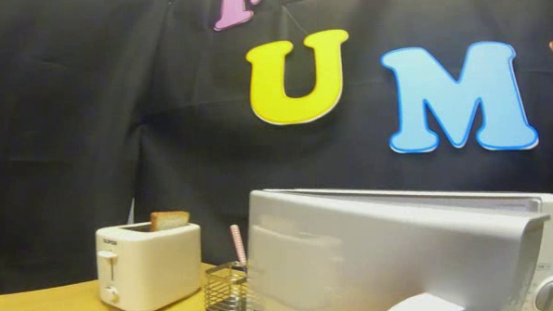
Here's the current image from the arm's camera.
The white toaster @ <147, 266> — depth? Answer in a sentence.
The depth of the white toaster @ <147, 266> is 424 millimeters.
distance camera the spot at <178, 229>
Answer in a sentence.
Along the camera's viewing axis, the spot at <178, 229> is 523 millimeters out.
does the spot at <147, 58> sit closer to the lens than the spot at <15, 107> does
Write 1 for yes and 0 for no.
0
